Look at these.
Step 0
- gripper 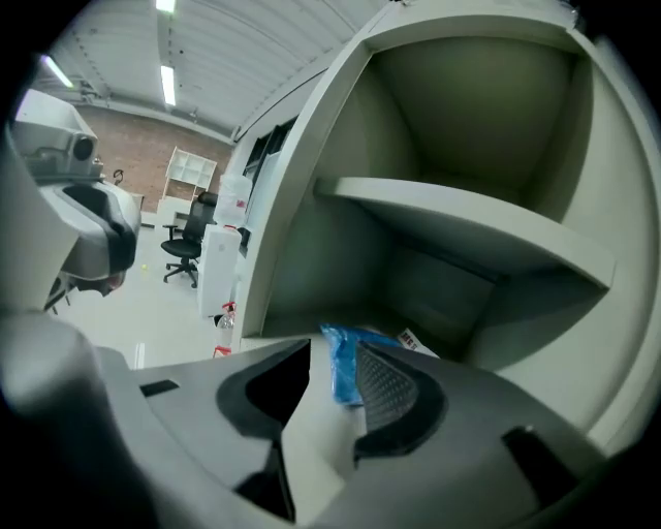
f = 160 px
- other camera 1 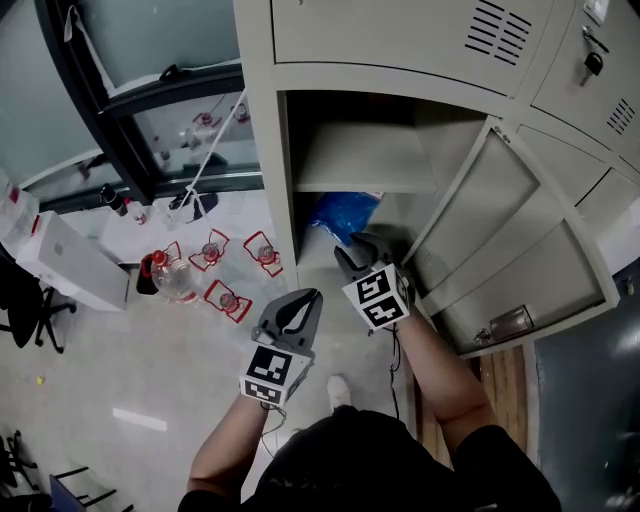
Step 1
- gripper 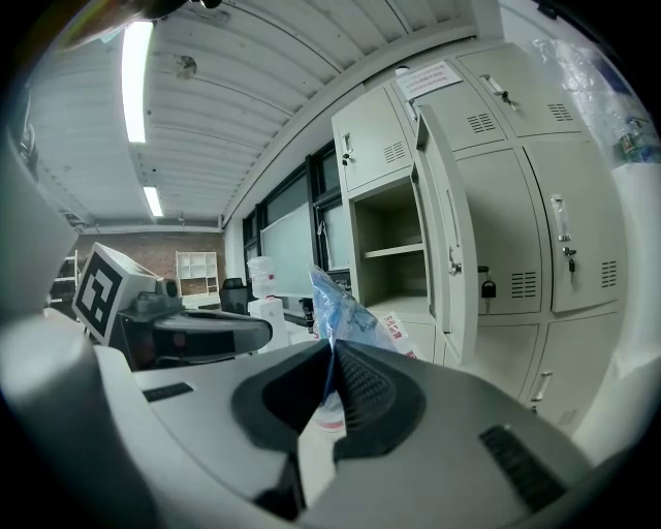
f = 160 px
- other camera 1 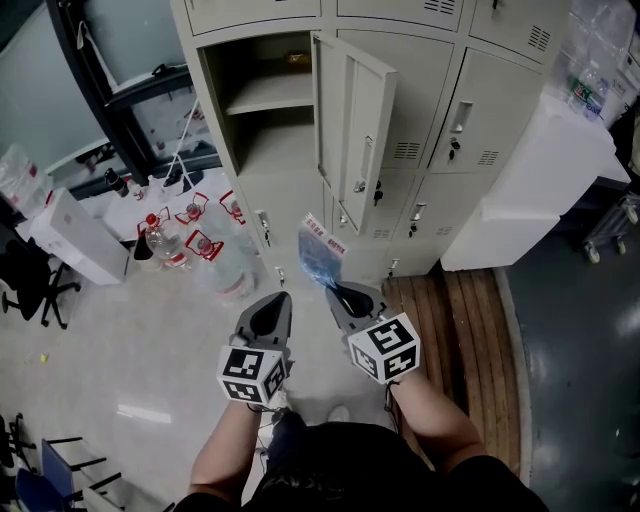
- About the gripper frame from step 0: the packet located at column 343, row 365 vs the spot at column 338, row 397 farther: packet located at column 343, row 365
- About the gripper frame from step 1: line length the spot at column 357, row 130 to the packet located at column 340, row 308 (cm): 71.3
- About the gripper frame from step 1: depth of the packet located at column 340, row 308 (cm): 12.4
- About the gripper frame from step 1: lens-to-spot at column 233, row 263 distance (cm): 336.4
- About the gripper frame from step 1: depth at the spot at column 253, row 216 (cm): 334.4
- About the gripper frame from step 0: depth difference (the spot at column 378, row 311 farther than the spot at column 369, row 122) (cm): 23.5
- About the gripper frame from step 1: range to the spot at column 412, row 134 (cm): 38.7
